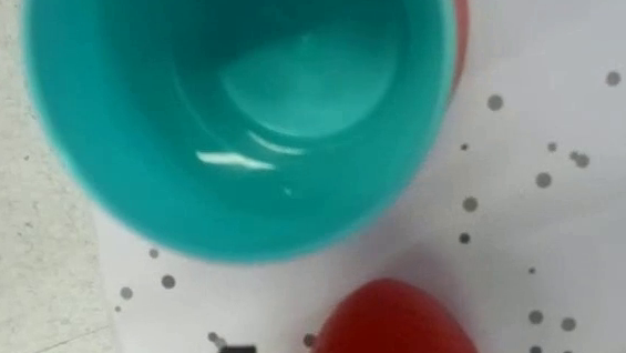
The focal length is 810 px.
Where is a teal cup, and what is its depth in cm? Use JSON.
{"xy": [246, 3], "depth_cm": 14.8}
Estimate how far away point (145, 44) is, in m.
0.124
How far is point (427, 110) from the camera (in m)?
0.099
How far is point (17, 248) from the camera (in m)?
0.783
